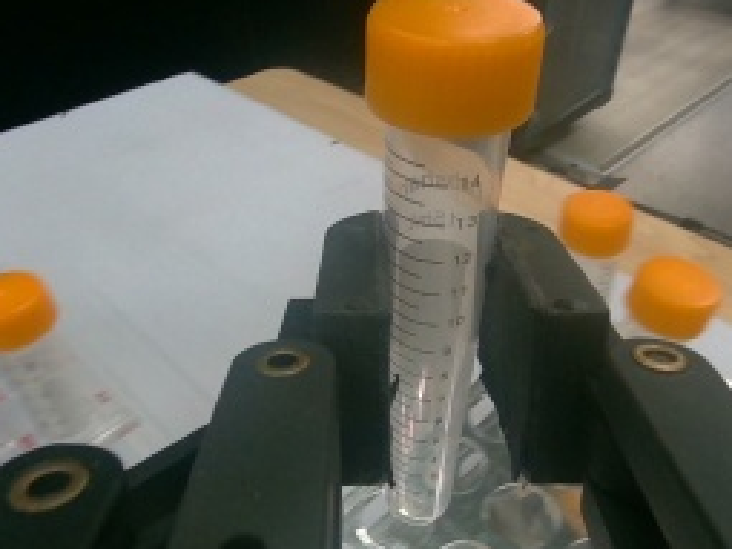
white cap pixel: not found
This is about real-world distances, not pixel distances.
the spot at pixel (x=397, y=248) to the spot at pixel (x=411, y=536) dist: 103 millimetres
the spot at pixel (x=130, y=153) distance from lens: 472 millimetres
camera range to the tube at pixel (x=443, y=260): 86 millimetres
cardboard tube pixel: not visible
